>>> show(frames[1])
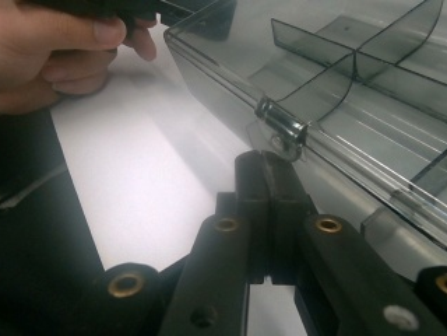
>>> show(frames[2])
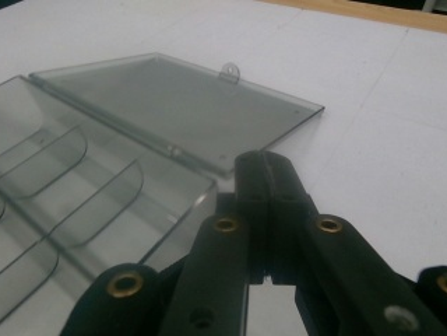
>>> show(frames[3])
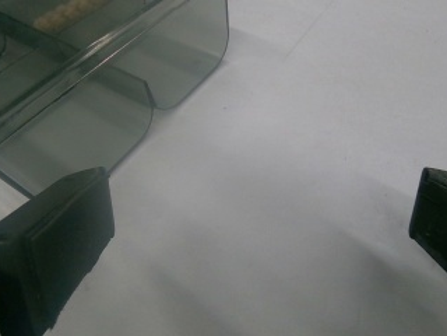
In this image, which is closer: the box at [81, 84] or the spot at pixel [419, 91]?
the box at [81, 84]

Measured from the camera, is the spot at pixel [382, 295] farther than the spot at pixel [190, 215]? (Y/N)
N

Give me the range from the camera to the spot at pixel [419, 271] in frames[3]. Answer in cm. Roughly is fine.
~10 centimeters

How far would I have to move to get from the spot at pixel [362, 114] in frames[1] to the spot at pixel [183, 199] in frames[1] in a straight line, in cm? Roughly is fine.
~9 centimeters

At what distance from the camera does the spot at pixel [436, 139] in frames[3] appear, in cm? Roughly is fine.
~13 centimeters

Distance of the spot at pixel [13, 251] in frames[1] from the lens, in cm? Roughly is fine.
~25 centimeters

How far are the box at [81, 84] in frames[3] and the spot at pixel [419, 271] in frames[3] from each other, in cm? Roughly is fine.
~13 centimeters

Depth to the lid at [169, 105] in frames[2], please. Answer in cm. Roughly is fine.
~25 centimeters

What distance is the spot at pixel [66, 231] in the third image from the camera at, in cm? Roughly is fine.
~7 centimeters

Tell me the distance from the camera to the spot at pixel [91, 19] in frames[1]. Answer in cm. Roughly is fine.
~17 centimeters

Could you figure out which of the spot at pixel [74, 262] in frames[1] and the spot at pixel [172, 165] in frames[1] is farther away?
the spot at pixel [74, 262] in frames[1]

